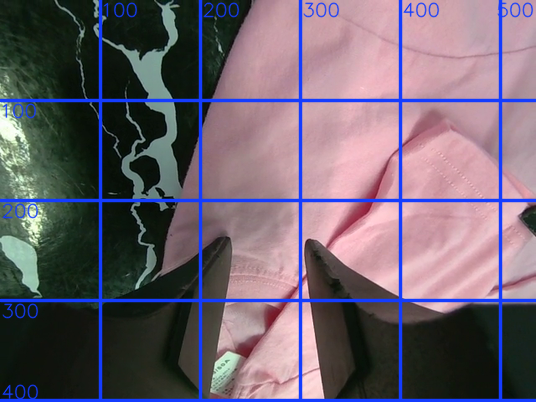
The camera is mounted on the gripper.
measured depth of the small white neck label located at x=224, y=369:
7 in
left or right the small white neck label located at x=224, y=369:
Left
